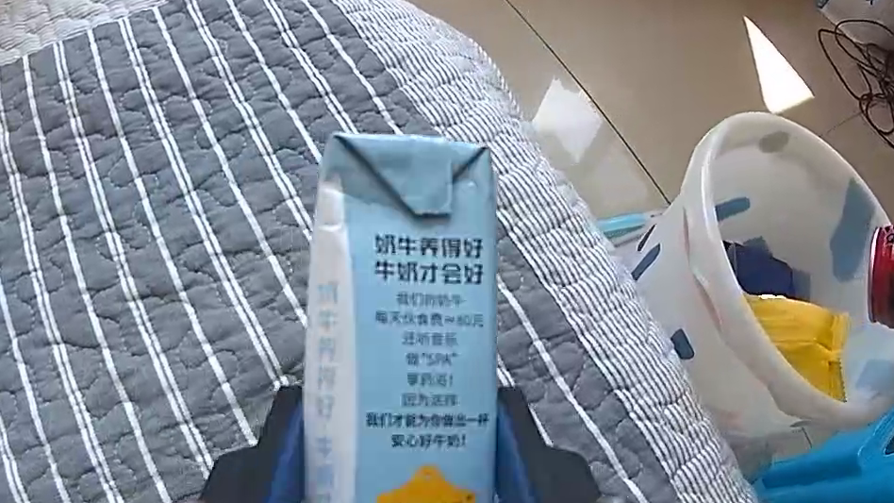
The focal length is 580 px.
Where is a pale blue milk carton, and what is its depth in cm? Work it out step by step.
Location: (400, 412)
Endpoints: (304, 419), (497, 419)
Size in the image = 497 − 304 = 193 px
Physical size ≈ 3.7 cm
Depth = focal length × physical size / size in the image = 580 × 3.7 / 193 = 11.1 cm
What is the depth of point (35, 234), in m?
0.25
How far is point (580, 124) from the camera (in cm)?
67.8
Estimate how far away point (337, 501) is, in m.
0.10
